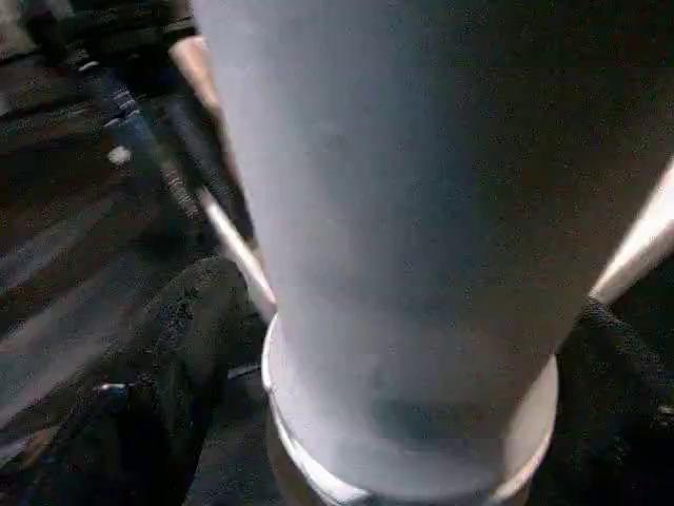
> How much distance separates the camera from the spot at (259, 442), in cm?
Depth: 14.0 cm.
